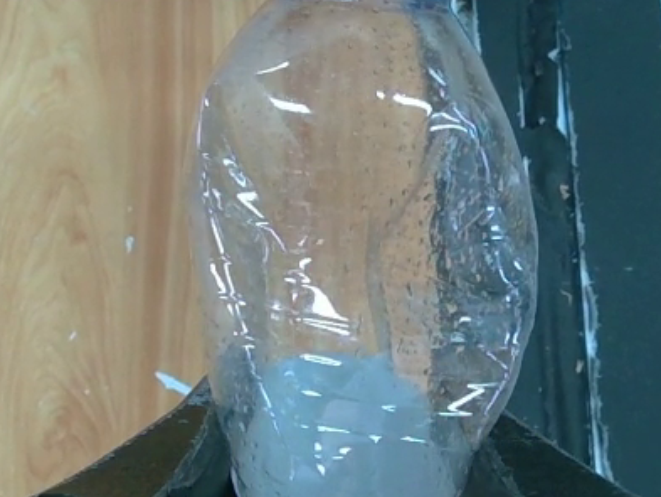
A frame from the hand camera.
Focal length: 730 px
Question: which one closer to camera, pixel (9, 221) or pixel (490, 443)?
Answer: Pixel (490, 443)

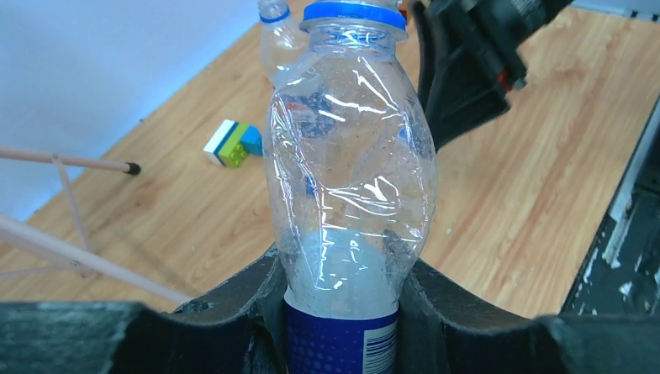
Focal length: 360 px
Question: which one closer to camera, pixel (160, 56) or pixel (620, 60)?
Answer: Pixel (620, 60)

